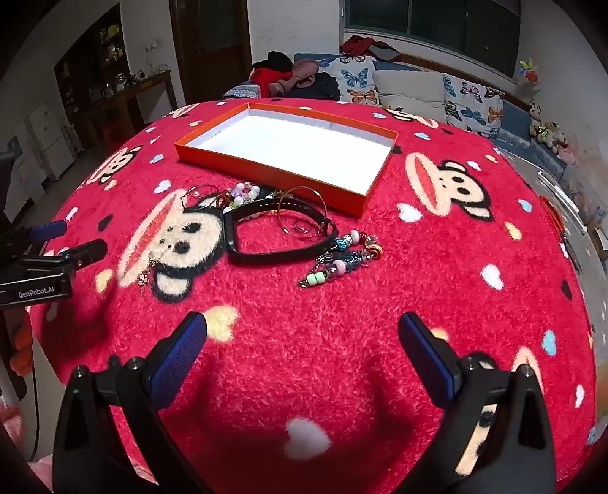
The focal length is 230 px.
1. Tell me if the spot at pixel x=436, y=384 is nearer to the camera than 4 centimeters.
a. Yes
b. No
b.
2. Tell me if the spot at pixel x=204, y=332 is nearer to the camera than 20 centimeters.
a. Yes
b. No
a.
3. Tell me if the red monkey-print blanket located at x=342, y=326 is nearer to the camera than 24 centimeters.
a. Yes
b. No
a.
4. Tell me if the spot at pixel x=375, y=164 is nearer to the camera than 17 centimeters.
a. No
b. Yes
a.
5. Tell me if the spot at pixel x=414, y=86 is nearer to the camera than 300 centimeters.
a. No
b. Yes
b.
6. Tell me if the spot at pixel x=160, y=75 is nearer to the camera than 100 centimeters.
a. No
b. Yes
a.
